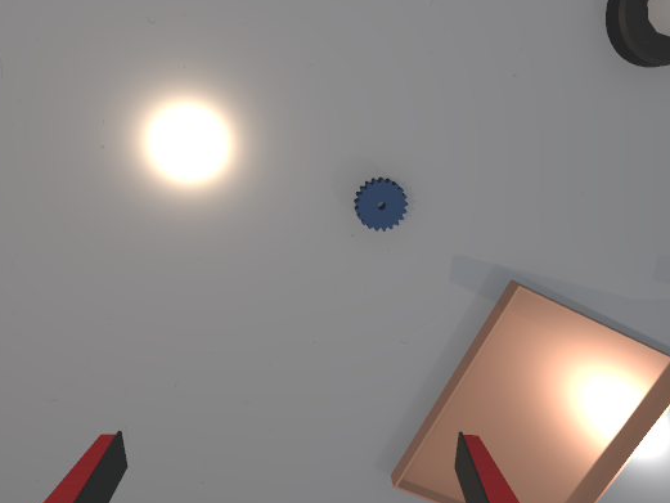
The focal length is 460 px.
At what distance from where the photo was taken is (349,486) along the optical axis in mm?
498

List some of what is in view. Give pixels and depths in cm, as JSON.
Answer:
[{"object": "tray", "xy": [544, 411], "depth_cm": 47.9}, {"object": "gear", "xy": [385, 211], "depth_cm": 39.8}]

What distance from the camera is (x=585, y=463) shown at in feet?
1.64

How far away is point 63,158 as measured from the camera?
1.285ft

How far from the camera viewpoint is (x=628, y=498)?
0.52m

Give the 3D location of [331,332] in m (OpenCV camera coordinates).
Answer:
(-0.004, 0.079, 0.447)

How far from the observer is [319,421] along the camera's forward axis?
18.65 inches

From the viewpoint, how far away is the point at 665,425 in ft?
1.62

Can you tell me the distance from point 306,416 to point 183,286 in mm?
182

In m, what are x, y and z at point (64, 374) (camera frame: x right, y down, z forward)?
(-0.265, 0.121, 0.447)

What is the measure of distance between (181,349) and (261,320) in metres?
0.08

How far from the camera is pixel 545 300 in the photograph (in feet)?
1.41

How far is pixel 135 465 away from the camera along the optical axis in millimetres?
478

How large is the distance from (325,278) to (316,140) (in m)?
0.13
